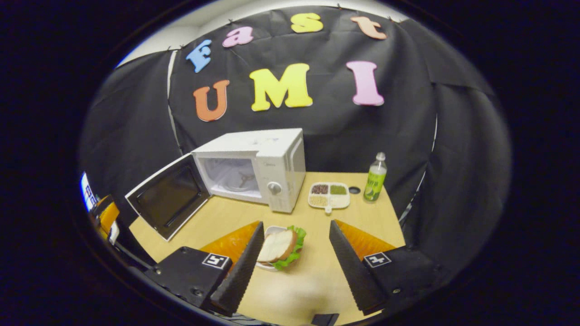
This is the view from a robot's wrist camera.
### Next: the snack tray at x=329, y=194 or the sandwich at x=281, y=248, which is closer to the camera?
The nearer one is the sandwich.

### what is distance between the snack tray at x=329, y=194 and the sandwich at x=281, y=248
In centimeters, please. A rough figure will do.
approx 33cm

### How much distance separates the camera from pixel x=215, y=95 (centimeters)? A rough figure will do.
76cm or so.

